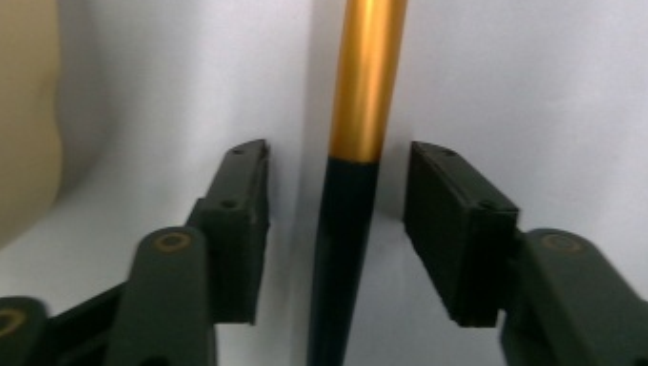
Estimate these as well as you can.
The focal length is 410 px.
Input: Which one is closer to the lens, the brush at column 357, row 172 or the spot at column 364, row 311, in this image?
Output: The brush at column 357, row 172
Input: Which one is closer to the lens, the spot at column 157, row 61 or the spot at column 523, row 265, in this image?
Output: The spot at column 523, row 265
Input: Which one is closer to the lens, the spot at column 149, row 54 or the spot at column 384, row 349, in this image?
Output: The spot at column 149, row 54
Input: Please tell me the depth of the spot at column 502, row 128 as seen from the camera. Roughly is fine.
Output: 11 cm
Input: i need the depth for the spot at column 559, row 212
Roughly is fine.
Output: 11 cm
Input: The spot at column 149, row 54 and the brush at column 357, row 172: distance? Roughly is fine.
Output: 6 cm
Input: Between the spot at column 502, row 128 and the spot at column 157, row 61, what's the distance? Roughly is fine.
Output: 9 cm
